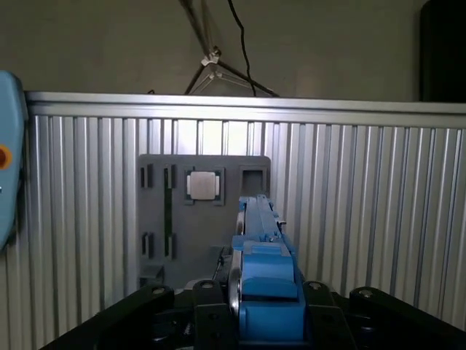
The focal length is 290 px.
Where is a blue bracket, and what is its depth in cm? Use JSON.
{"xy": [13, 111], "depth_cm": 41.5}
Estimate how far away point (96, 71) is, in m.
1.264
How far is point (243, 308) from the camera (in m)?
0.099
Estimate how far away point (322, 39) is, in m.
1.199
